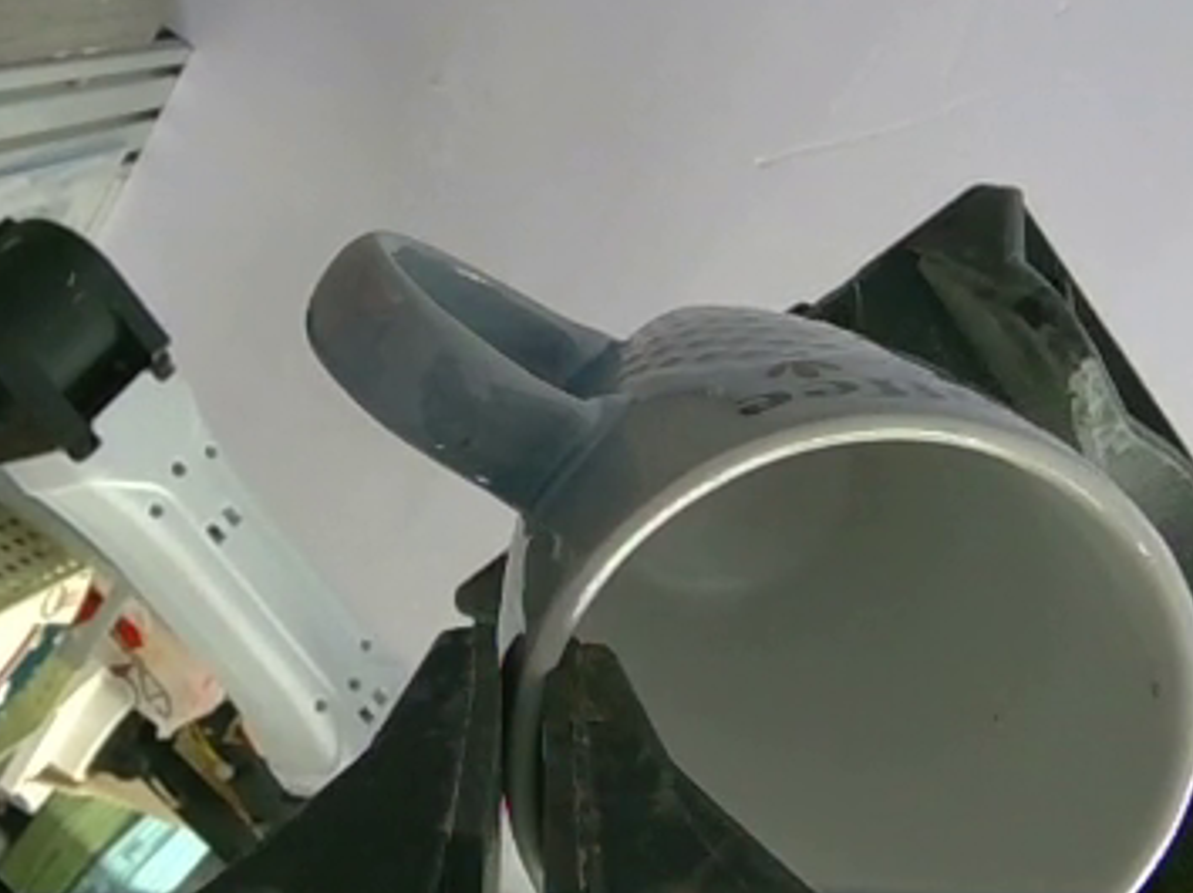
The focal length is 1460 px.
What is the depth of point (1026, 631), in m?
0.163
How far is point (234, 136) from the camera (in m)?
0.844
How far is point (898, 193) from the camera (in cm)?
76.8
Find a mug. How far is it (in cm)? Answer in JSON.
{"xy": [871, 581], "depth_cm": 18.3}
